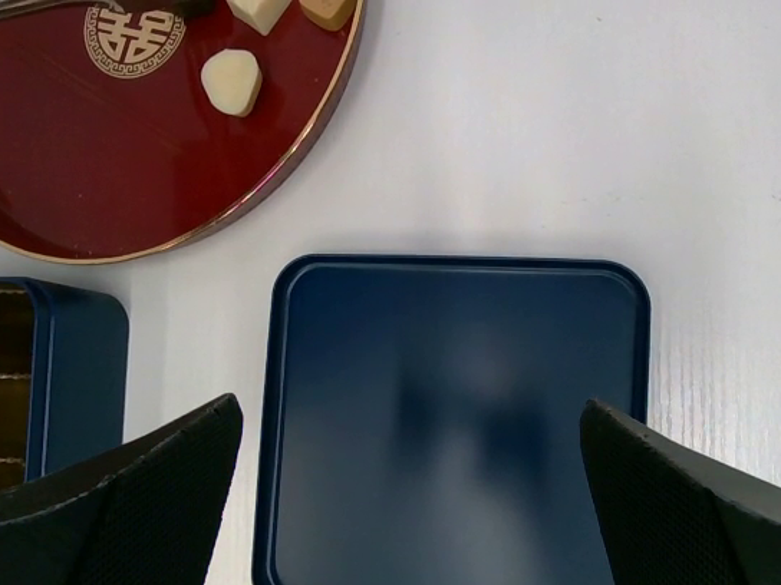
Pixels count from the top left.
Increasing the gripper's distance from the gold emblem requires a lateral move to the right.
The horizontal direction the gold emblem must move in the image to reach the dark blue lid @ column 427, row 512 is right.
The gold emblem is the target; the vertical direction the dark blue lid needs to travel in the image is up.
